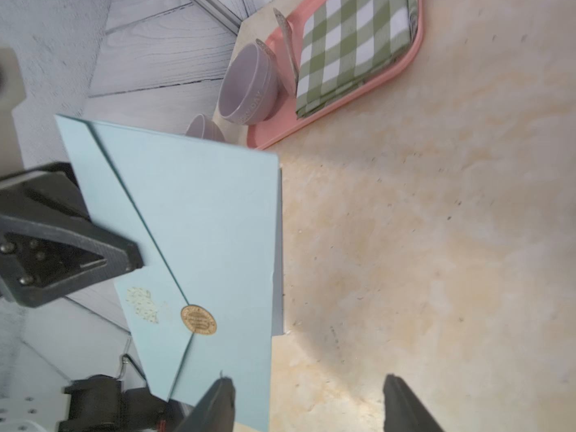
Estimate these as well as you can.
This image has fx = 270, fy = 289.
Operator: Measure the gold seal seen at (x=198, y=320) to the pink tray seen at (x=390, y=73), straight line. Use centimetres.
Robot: 27.4
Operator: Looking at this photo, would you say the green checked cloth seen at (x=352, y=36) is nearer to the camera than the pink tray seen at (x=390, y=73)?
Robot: nope
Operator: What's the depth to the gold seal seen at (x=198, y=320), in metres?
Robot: 0.169
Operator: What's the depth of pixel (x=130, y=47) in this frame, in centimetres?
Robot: 62.7
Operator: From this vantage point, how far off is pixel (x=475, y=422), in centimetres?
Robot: 16.6
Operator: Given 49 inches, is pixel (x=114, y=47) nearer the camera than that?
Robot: yep
